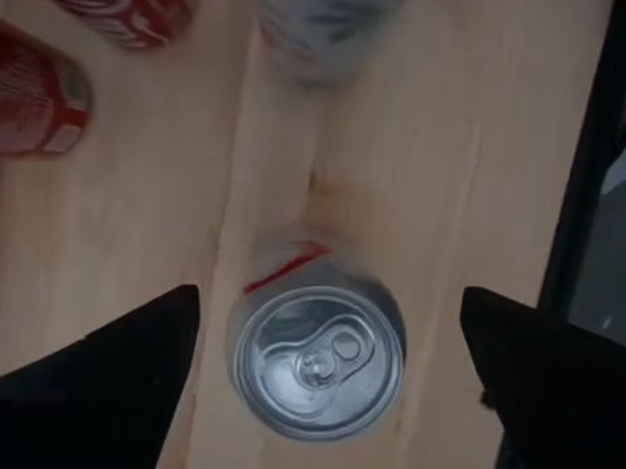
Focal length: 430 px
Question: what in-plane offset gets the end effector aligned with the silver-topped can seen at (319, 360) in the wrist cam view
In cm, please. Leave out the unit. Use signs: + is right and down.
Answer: (-0.2, 2.9)

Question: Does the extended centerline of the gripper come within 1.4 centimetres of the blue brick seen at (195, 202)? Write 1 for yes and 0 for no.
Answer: not in the image

